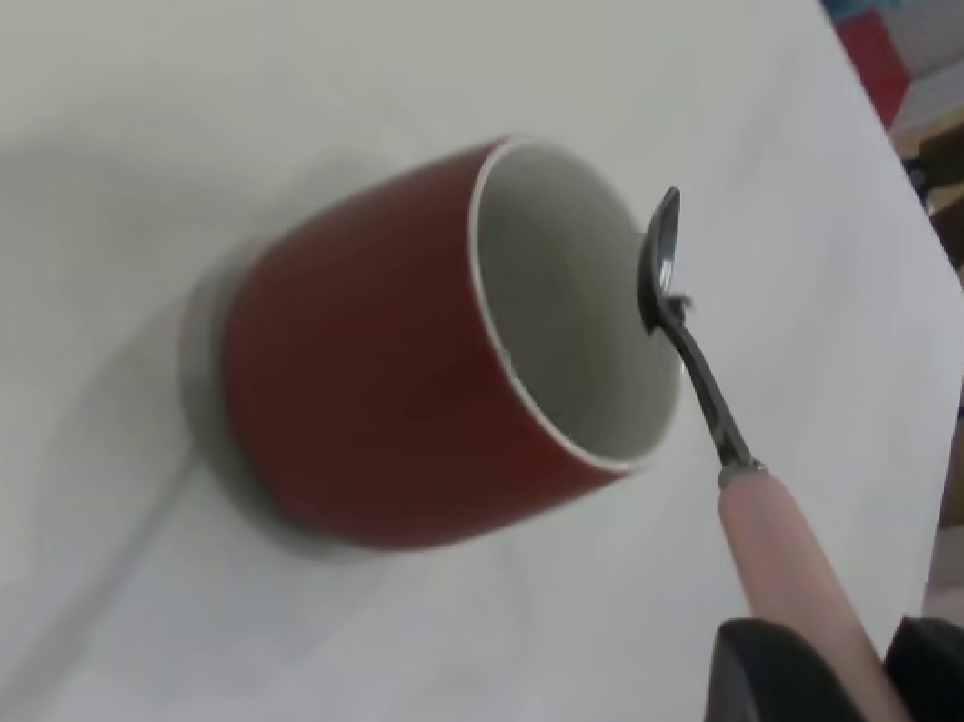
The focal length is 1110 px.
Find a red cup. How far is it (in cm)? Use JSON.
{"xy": [444, 371], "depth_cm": 23.4}
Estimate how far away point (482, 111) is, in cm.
41.9
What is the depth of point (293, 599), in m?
0.29
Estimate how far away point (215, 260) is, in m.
0.31
